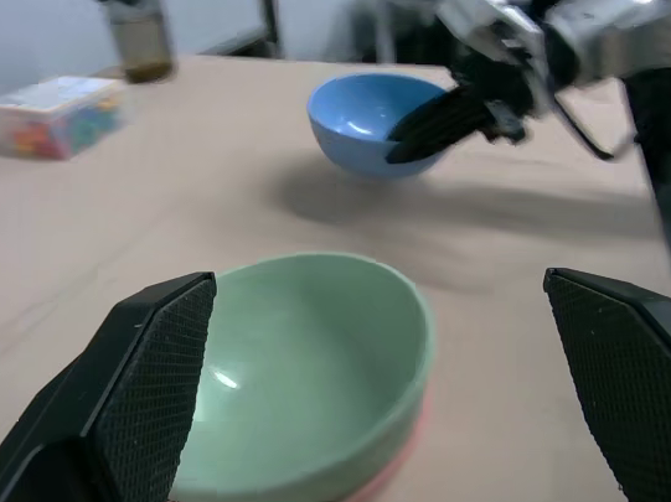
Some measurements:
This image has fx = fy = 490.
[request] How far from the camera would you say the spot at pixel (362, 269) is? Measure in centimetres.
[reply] Around 25.5 centimetres
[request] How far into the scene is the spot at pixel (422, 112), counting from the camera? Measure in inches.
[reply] Around 14.9 inches
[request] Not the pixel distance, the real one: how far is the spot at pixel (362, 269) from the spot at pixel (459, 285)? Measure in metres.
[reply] Around 0.110 metres
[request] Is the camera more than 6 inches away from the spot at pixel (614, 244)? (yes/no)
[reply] Yes
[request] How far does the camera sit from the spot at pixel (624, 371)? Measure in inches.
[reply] Around 2.9 inches
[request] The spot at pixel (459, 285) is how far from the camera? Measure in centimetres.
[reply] Around 33.8 centimetres
